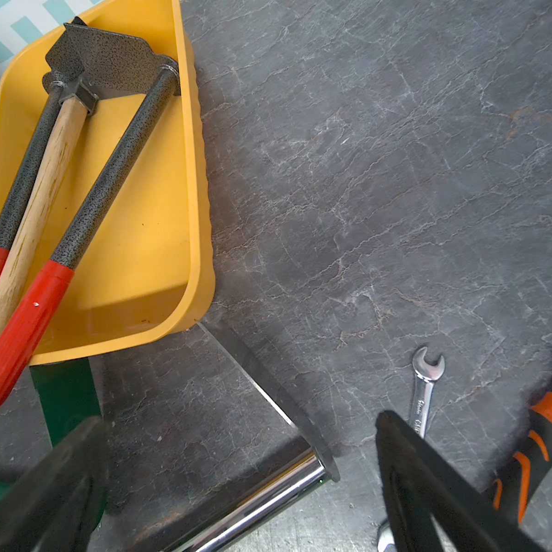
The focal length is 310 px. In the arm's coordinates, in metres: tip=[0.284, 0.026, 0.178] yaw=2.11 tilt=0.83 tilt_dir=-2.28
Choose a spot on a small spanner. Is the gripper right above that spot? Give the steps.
Small spanner: pixel (424, 377)
Where the gripper would land: (308, 401)
Gap right in the picture ≈ 0.084 m
Gap up in the picture ≈ 0.017 m
Picture right, in the arm's axes = (cos(yaw), sin(yaw)) = (cos(2.11), sin(2.11)) = (-0.513, 0.858)
Picture up, in the arm's axes = (-sin(yaw), cos(yaw)) = (-0.858, -0.513)
Move = gap right × picture right + gap up × picture up = 0.084 × (-0.513, 0.858) + 0.017 × (-0.858, -0.513) = (-0.058, 0.063) m
New position = tip + move = (0.284, 0.026) + (-0.058, 0.063) = (0.226, 0.089) m
Length of the move = √((-0.058)² + 0.063²) = 0.086 m
Lined up (within 0.02 m)? 0.086 ≥ 0.02, so no
